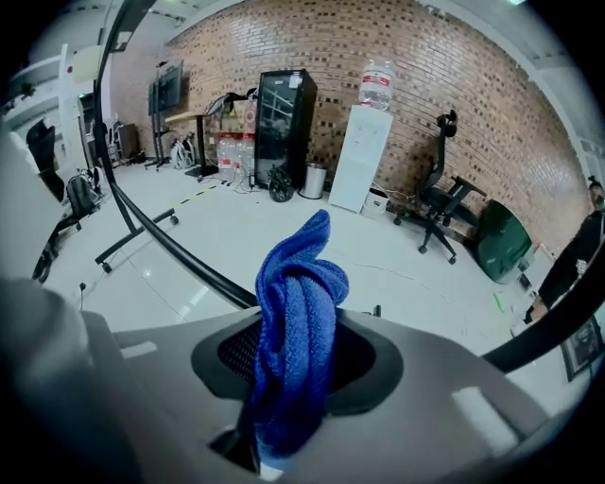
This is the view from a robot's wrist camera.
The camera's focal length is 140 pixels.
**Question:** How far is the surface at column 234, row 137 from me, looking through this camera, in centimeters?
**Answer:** 114 cm

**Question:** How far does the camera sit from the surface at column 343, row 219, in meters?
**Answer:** 1.07 m

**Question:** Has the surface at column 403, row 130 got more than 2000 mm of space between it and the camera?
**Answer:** No

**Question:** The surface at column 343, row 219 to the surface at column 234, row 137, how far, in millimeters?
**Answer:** 1264 mm

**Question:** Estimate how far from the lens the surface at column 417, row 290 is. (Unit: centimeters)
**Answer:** 63 cm

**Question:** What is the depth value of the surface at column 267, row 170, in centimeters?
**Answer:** 119 cm

